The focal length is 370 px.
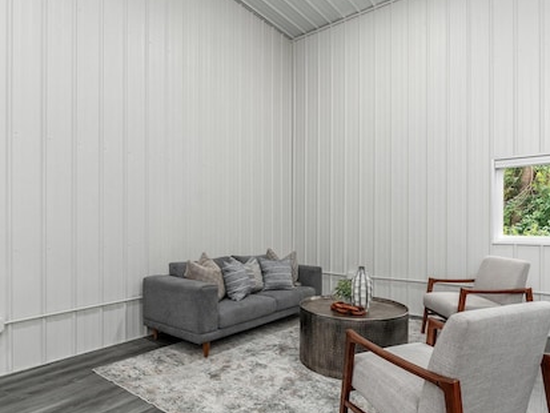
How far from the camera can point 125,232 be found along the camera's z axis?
3733 mm

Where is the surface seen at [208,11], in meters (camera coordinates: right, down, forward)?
(-0.80, -2.38, 4.70)

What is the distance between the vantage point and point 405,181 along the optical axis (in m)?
4.72

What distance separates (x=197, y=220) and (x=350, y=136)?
2.45m

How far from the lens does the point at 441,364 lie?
1.40 metres

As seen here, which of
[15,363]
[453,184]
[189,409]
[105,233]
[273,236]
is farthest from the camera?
[273,236]

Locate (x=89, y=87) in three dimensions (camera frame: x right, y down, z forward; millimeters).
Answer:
(-1693, -1087, 3534)

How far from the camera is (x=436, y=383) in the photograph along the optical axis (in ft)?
4.50

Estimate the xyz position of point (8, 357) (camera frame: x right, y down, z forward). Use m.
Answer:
(-2.09, 1.19, 2.94)

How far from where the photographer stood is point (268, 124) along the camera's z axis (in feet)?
18.1

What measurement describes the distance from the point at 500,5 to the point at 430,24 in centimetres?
75

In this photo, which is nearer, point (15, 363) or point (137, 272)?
point (15, 363)

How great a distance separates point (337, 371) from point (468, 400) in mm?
1475

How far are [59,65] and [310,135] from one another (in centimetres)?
341

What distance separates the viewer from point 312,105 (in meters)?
5.76

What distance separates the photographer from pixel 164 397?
250 centimetres

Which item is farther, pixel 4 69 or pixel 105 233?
pixel 105 233

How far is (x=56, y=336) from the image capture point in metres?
3.22

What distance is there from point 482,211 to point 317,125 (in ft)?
8.63

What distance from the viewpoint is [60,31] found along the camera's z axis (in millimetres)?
3354

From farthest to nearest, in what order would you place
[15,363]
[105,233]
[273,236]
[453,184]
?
[273,236] > [453,184] > [105,233] > [15,363]

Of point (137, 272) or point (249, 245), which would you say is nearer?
point (137, 272)

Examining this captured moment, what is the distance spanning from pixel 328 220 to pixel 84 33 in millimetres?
3658
